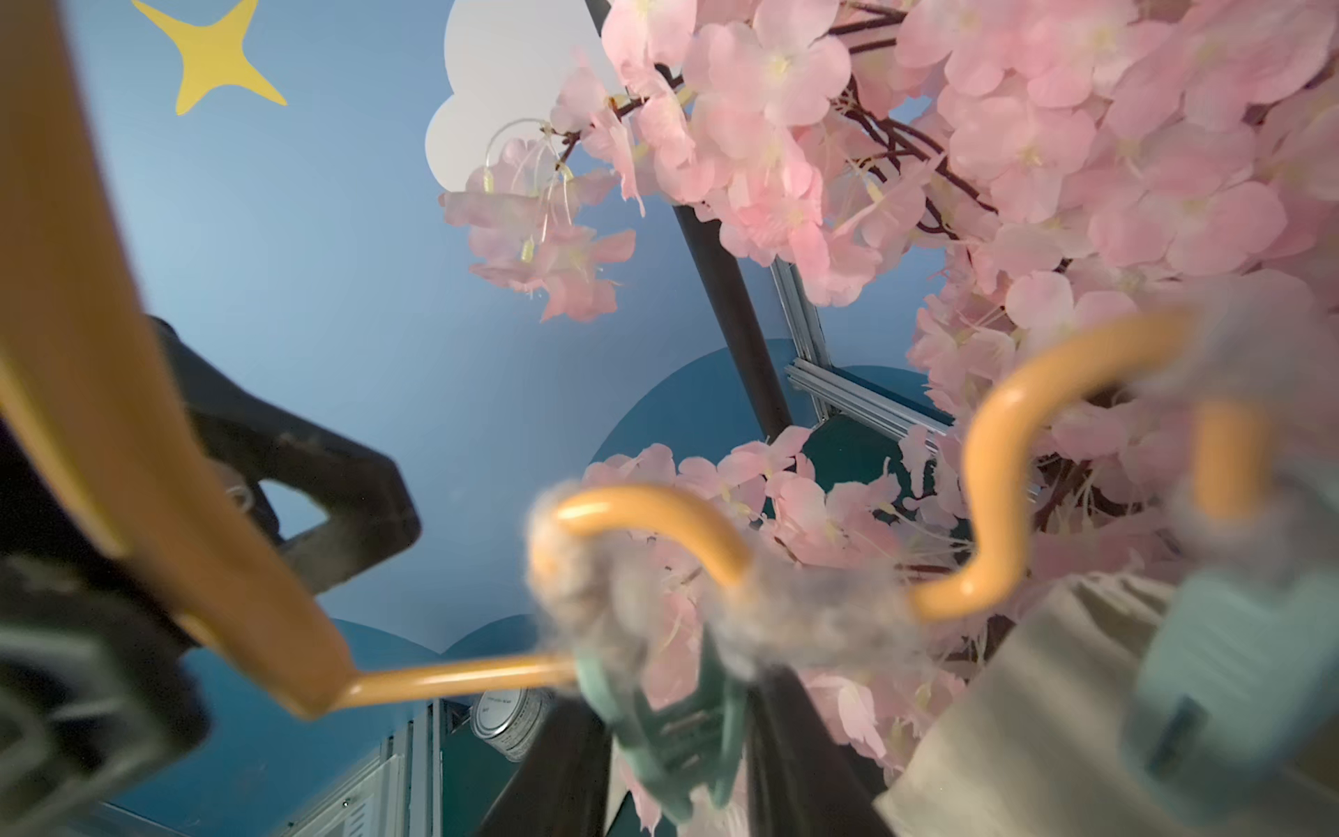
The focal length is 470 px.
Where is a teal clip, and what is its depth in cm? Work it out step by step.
Pixel: (681, 742)
Opposite edges: (622, 749), (732, 676)
Size in pixels = √((732 - 622)² + (749 - 676)²) = 132 px
True size ≈ 2.2 cm
Distance = focal length · true size / size in pixels = 470 · 2.2 / 132 = 7.8 cm
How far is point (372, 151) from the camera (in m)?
0.473
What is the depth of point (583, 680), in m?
0.077
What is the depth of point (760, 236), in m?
0.184
